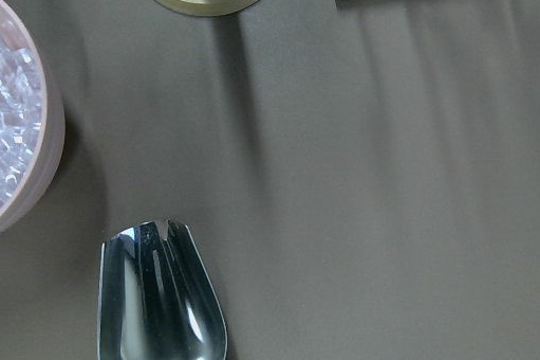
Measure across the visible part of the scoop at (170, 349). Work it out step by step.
Actual size ≈ 9.8 cm
Edge pixels: (97, 349), (227, 349)
Apparent size = 227 - 97 = 130 px
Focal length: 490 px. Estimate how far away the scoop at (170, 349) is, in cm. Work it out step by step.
Distance from the camera = focal length × actual size / apparent size = 490 × 9.8 / 130 = 36.9 cm
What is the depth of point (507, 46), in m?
0.408
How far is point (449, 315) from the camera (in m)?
0.396
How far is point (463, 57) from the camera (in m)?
0.408
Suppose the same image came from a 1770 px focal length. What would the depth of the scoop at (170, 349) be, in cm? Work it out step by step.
Distance from the camera = focal length × actual size / apparent size = 1770 × 9.8 / 130 = 133.4 cm
